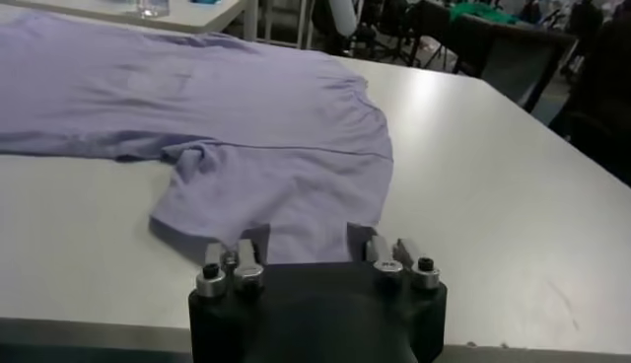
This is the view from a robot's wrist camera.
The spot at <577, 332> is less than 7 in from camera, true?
no

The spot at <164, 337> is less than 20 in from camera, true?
yes

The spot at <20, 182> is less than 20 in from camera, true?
yes

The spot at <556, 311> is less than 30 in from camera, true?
yes

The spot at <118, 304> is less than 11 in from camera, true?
yes

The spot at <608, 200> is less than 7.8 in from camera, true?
no

